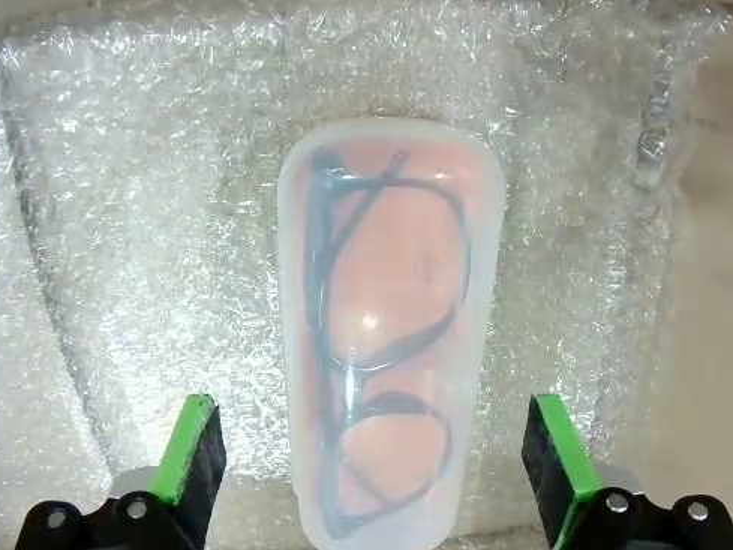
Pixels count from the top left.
straight-line distance the pink case at (388, 337) to the bubble wrap at (128, 203) ... 9 centimetres.
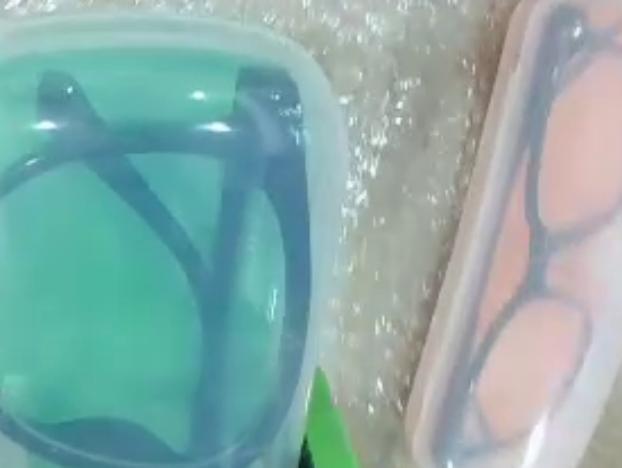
straight-line distance the green case at (130, 371) to the pink case at (559, 261) ... 16 centimetres.
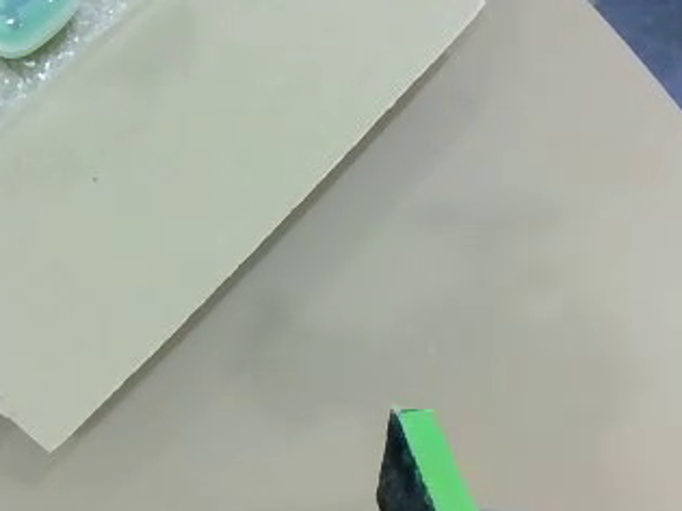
straight-line distance point (674, 63) to point (276, 148) ... 159 centimetres.
